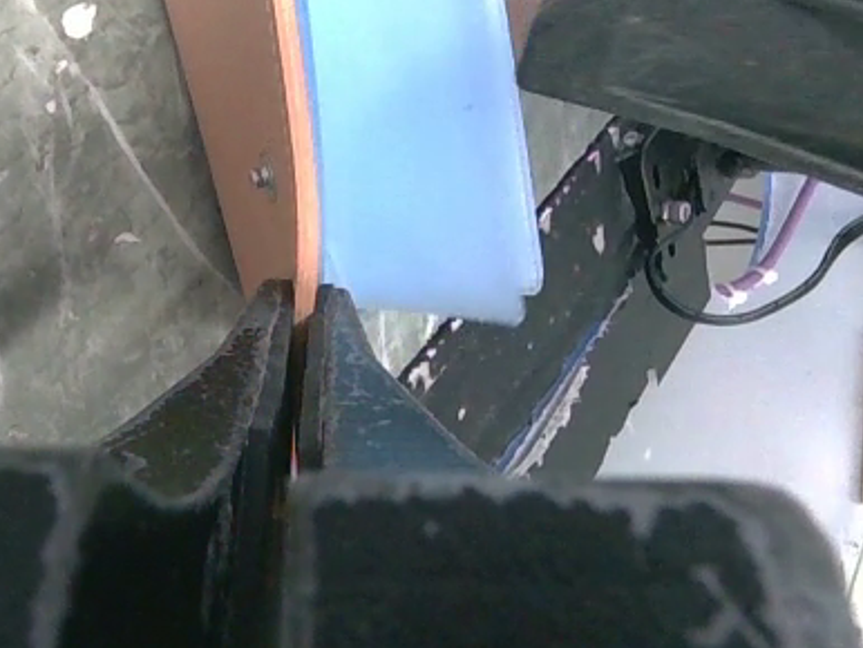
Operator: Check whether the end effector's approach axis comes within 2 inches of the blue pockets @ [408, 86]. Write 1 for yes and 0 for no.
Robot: 1
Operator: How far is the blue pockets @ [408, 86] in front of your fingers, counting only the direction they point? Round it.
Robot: The approach depth from the fingertips to the blue pockets @ [408, 86] is about 2 centimeters.
